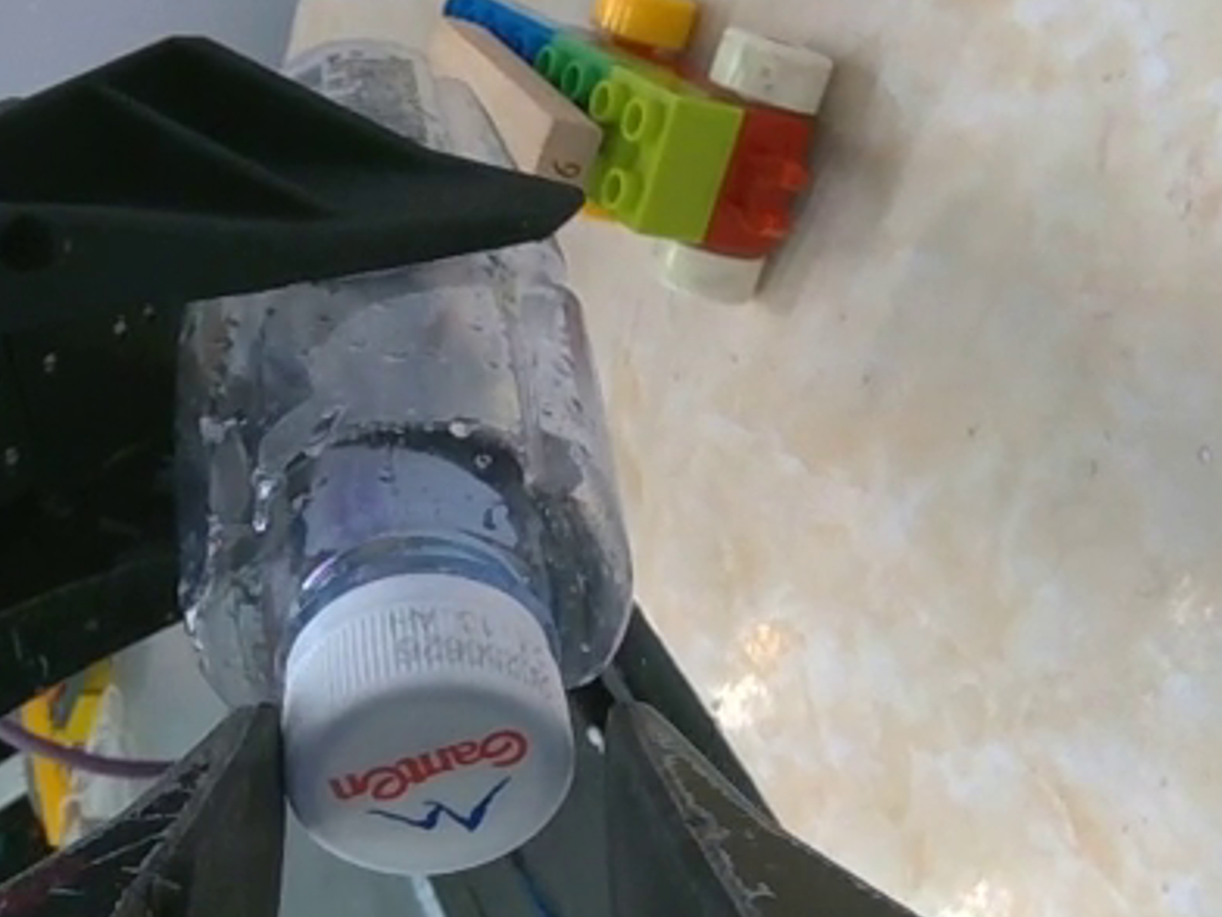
Query: Which do you think is wider in real life, the bottle or the white cap at (422,690)?
Result: the bottle
Query: quick one: in the image, would the bottle go down or up to get to the white cap at (422,690)?
Result: down
Query: which direction does the bottle have to move sideways to be centered in the pic?
Result: right
